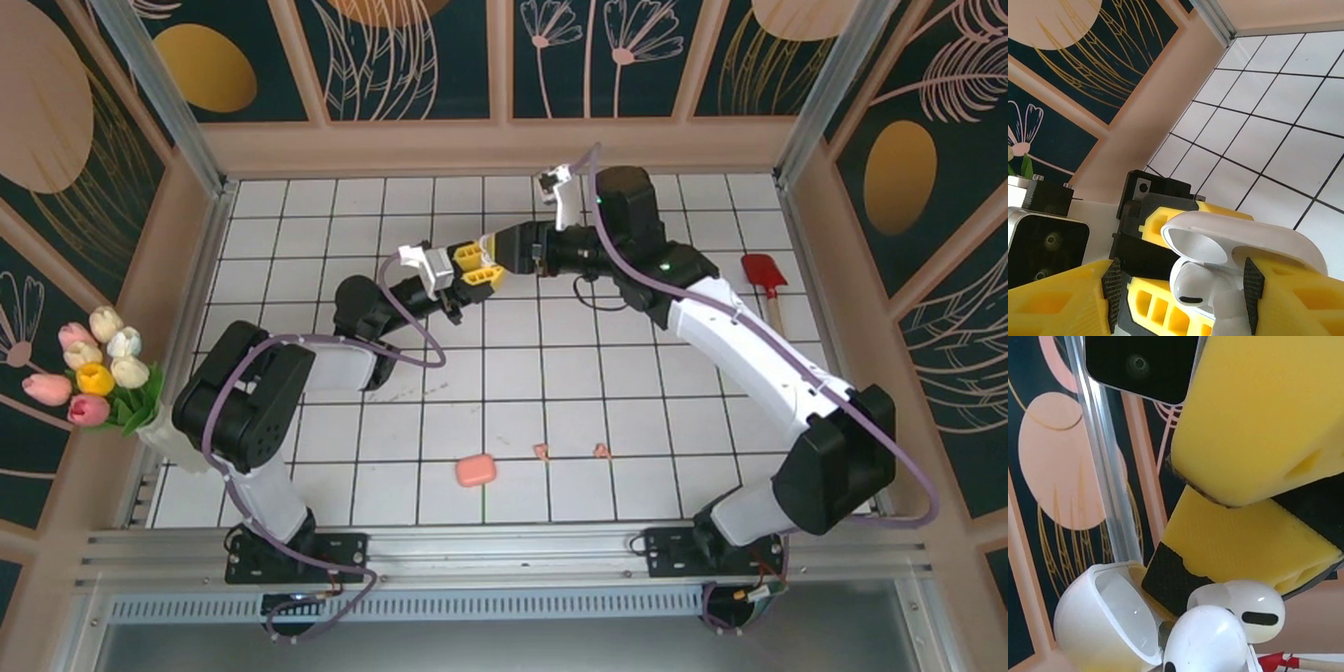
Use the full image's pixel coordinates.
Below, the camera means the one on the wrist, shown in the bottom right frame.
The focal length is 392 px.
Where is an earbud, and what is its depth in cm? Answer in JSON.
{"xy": [1244, 604], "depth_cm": 9.4}
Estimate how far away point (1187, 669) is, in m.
0.068
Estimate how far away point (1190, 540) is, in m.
0.109
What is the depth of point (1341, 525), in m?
0.130
